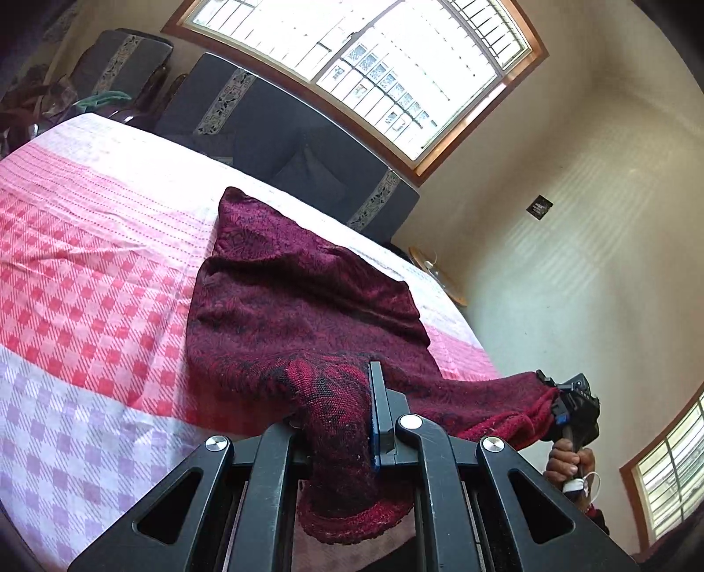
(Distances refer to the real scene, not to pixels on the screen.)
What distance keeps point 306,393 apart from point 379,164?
5.131 feet

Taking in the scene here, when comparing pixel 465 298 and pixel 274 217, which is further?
pixel 465 298

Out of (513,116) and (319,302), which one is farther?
(513,116)

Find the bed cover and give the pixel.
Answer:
[88,282]

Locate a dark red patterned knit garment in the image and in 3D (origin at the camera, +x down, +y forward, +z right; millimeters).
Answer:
(299, 317), at (24, 321, -63)

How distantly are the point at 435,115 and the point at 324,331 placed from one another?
6.577 ft

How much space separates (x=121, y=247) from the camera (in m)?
0.209

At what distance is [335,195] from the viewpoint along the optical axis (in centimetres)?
134.9

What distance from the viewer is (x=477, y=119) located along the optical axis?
1468mm

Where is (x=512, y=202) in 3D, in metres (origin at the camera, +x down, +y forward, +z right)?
(-0.768, 1.811, 1.291)

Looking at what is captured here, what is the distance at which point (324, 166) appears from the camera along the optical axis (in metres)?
1.298

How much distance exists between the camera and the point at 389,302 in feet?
1.677

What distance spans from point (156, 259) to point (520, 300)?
195.9cm

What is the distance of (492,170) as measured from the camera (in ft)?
5.811

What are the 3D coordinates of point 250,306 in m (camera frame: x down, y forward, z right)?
(0.010, 0.287, -0.113)

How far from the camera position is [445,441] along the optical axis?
0.070 meters

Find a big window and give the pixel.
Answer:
(396,57)

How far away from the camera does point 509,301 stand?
1684 millimetres

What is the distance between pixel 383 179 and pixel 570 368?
162.5 centimetres

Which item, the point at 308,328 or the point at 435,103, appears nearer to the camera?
the point at 308,328
